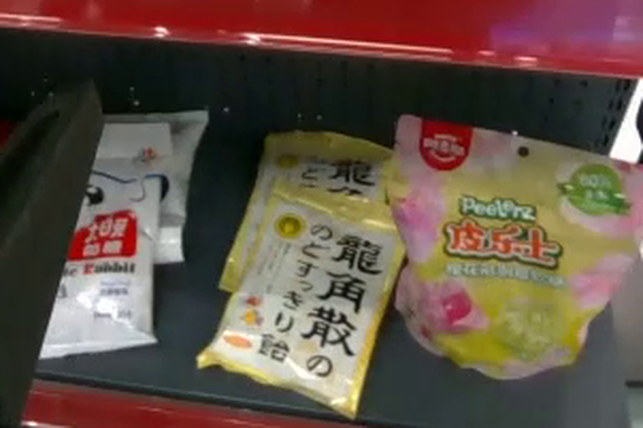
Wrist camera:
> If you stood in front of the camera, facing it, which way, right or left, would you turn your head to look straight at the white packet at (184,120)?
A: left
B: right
B
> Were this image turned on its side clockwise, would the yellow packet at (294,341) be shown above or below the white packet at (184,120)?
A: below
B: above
A
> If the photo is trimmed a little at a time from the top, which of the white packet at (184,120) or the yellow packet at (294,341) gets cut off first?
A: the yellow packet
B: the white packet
B
